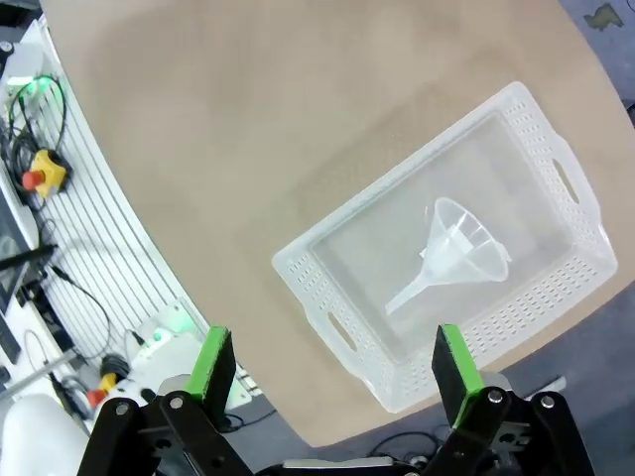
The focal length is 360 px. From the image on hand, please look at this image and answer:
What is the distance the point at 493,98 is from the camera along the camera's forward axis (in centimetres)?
27.1

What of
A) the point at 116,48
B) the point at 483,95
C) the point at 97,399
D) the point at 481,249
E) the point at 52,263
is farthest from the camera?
the point at 52,263

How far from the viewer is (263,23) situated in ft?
1.18

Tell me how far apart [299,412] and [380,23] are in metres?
0.49

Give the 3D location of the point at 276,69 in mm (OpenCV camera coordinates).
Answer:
(-49, -197, 370)

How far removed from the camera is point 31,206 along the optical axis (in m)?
0.67

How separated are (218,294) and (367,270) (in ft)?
0.63

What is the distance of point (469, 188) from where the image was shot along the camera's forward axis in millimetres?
356

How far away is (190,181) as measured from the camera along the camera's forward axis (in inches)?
16.57

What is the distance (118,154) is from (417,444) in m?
1.58

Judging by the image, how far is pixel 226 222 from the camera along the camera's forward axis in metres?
0.42

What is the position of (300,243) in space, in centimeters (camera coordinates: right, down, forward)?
(-1.9, -0.2, 33.8)

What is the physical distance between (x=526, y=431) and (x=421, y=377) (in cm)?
30.4

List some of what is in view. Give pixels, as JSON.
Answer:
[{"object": "clear funnel", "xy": [456, 248]}]

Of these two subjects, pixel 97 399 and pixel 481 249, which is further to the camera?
pixel 97 399

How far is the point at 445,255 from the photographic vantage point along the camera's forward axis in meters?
0.38

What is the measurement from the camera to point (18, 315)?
2.262 feet
